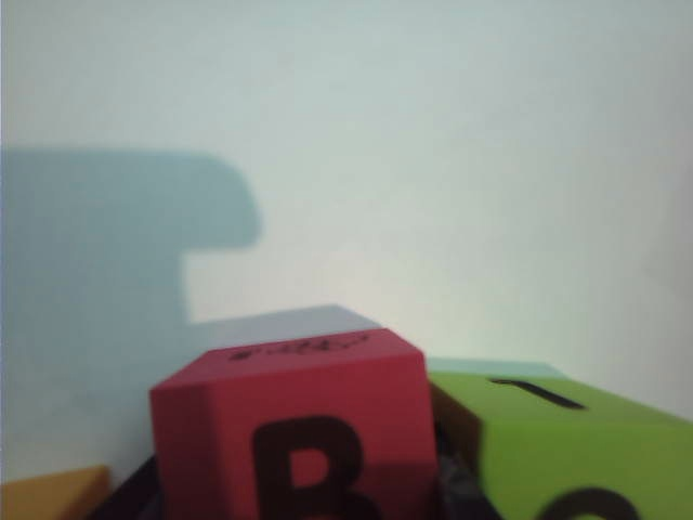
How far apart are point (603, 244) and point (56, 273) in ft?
0.522

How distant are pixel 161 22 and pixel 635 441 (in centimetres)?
15.4

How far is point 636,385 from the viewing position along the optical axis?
0.515ft

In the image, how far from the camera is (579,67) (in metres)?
0.156

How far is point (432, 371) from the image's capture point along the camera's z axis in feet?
0.479

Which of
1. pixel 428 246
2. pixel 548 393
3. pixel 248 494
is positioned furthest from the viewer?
pixel 428 246

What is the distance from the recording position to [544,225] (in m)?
0.153

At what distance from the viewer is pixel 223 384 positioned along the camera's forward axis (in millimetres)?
87

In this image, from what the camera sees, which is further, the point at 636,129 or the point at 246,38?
the point at 636,129

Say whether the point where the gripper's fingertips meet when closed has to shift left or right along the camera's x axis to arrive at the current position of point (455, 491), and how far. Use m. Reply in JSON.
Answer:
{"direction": "right", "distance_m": 0.026}

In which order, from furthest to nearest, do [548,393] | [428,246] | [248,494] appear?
1. [428,246]
2. [548,393]
3. [248,494]

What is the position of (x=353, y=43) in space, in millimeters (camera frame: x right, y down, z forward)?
(-1, -63, 144)

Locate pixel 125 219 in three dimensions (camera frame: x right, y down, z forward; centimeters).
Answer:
(-6.2, -1.1, 13.2)

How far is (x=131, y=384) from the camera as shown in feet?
0.433

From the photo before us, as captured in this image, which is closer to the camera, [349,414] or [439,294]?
[349,414]

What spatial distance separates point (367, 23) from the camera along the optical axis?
14.5 centimetres

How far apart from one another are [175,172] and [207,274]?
0.029 meters

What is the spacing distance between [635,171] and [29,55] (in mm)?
180

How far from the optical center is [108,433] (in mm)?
131

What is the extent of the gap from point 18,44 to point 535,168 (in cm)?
14.9

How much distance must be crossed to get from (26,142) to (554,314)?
15.7cm

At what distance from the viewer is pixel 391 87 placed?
0.146 metres

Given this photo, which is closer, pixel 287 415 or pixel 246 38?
pixel 287 415

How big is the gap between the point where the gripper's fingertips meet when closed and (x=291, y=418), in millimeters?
13

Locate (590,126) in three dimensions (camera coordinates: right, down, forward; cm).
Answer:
(7.4, -4.3, 15.6)

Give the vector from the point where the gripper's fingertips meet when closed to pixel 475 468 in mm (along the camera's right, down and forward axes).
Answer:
(33, 3, 2)
